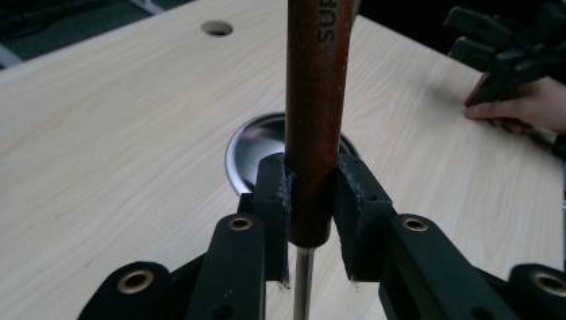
Query: What's the distance to the brown wooden handle located at column 318, row 111 from the camera position?
Result: 8.5 centimeters
Query: What's the distance from my viewpoint to the surface at column 366, row 57?
Result: 47.1 centimeters
Query: What's nearer the camera in this picture, the surface at column 242, row 165 or the surface at column 176, row 74?
Result: The surface at column 242, row 165
Query: How far does the camera sit from the surface at column 397, row 259?
Result: 6.6 centimeters
Query: What's farther from the viewpoint: the surface at column 88, row 211 or the surface at column 472, row 127?
Result: The surface at column 472, row 127
Query: Along the viewing direction, how far away is the surface at column 551, row 83?
Result: 36.2 centimeters
Query: I need the actual distance from the brown wooden handle located at column 318, row 111 to the surface at column 472, row 127, not the on-screen one.
Result: 40.9 centimeters
